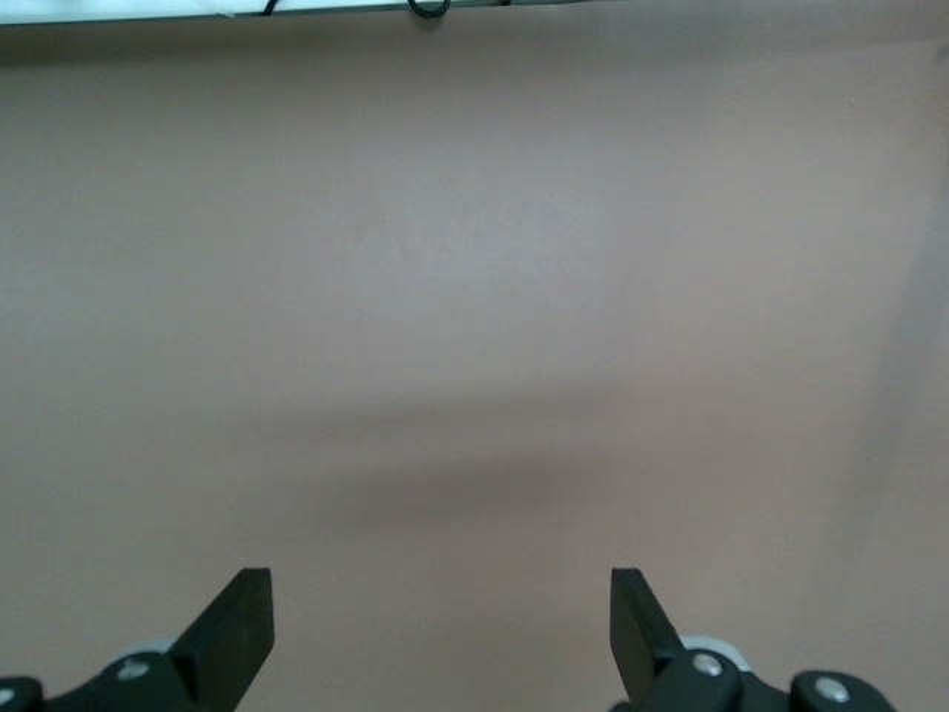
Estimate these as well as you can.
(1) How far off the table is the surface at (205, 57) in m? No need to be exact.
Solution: 0.00
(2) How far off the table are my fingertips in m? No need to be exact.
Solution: 0.39
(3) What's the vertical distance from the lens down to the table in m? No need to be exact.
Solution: 0.55
